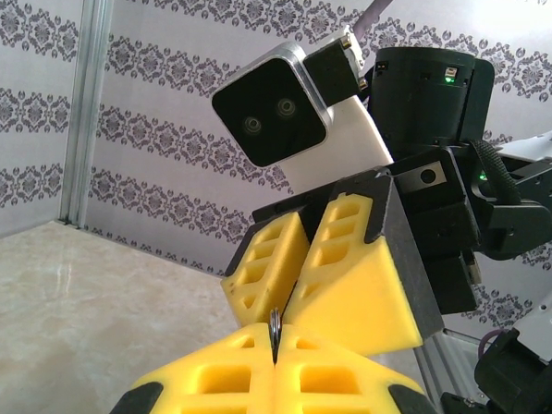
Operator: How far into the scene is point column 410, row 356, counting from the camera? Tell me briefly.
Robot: Roughly 578mm.
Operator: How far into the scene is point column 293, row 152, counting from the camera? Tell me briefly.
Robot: Roughly 169mm.
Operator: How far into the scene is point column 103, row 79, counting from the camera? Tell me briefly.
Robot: Roughly 722mm.
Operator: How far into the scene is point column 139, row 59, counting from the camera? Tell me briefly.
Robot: Roughly 702mm.
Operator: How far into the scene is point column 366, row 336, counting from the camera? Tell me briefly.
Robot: Roughly 103mm.
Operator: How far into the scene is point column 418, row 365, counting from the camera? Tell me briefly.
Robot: Roughly 558mm.
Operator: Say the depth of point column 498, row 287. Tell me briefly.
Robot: Close to 664mm.
